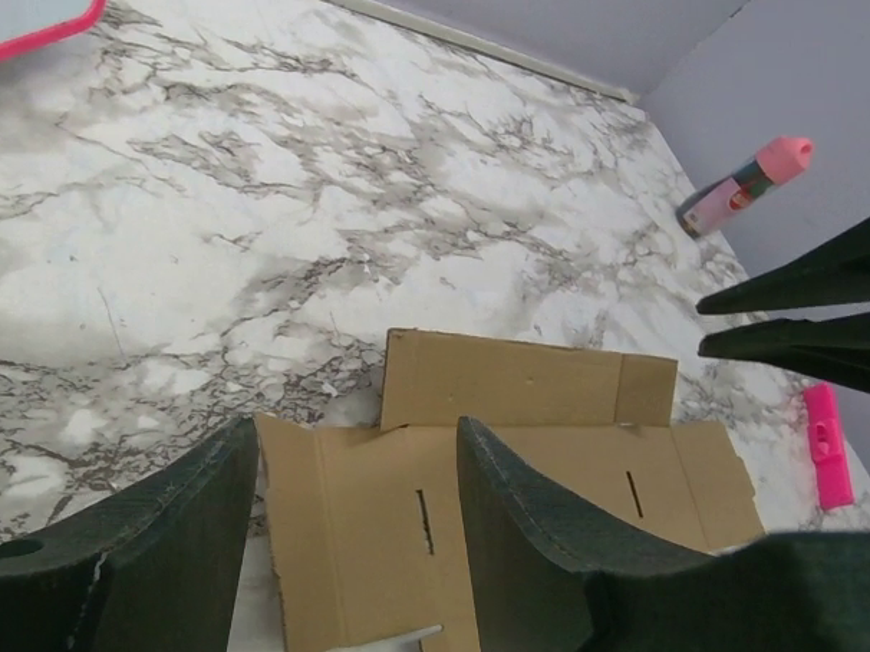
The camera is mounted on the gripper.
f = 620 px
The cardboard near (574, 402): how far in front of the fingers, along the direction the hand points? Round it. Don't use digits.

Fourteen centimetres

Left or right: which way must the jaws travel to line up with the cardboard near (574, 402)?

Right

